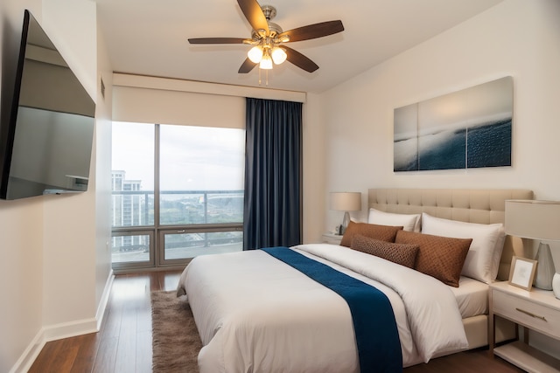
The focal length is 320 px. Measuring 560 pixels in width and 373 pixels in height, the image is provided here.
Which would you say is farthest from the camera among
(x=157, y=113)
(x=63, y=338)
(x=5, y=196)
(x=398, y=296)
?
(x=157, y=113)

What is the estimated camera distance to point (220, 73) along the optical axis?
4.35m

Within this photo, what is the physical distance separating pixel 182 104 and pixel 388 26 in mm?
2977

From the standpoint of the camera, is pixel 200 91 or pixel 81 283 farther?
pixel 200 91

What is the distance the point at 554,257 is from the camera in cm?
232

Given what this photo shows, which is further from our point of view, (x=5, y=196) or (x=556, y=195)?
(x=556, y=195)

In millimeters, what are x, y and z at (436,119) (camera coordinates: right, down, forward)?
(1561, -674, 3199)

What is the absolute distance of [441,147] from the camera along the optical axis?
3.13m

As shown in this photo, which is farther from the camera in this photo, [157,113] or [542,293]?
[157,113]

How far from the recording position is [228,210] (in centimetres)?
509

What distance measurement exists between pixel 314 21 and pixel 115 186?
134 inches

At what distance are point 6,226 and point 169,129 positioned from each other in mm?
3043

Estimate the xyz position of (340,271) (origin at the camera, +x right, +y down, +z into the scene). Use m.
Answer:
(0.49, 0.69, 2.59)

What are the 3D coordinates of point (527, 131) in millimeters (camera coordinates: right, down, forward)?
(1914, -427, 2479)

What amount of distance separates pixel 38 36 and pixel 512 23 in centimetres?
336

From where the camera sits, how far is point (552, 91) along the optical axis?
2324 millimetres

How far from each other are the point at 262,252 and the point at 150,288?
161cm

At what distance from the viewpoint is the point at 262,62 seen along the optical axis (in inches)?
105

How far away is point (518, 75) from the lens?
2.54 meters

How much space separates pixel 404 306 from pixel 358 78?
327 centimetres

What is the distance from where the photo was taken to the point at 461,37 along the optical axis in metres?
2.96

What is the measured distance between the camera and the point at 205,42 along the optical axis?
2.57m

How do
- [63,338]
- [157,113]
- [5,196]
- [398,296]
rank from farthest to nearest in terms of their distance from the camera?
[157,113] → [63,338] → [398,296] → [5,196]
